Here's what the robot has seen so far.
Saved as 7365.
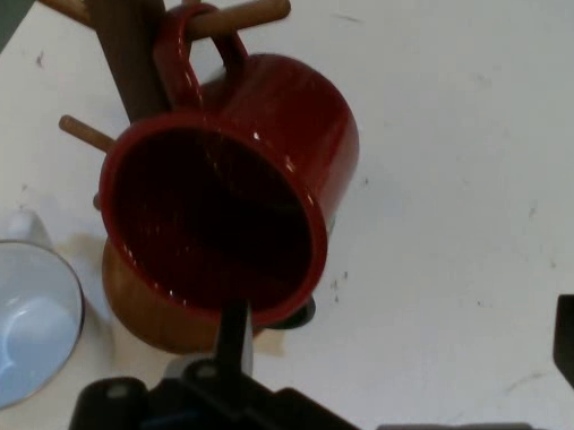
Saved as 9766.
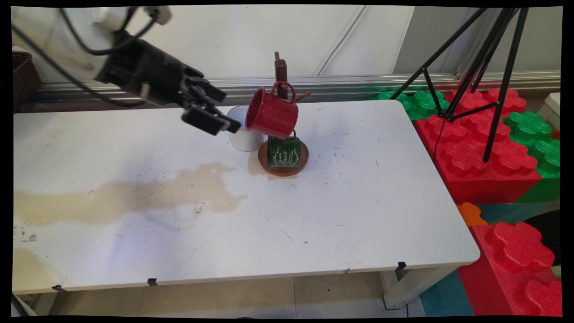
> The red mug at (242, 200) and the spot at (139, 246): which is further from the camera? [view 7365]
Of the red mug at (242, 200) and the spot at (139, 246), the more remote from the camera is the red mug at (242, 200).
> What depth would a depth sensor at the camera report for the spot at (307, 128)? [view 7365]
Relative to the camera, the spot at (307, 128) sits at a depth of 0.279m.
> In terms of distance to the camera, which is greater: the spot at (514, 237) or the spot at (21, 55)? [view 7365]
Of the spot at (514, 237) and the spot at (21, 55), the more remote from the camera is the spot at (21, 55).
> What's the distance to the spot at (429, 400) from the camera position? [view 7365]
The spot at (429, 400) sits 0.479m from the camera.
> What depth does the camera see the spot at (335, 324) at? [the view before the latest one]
The spot at (335, 324) sits 0.507m from the camera.
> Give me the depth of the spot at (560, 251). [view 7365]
From the lens, the spot at (560, 251) is about 0.529m away.
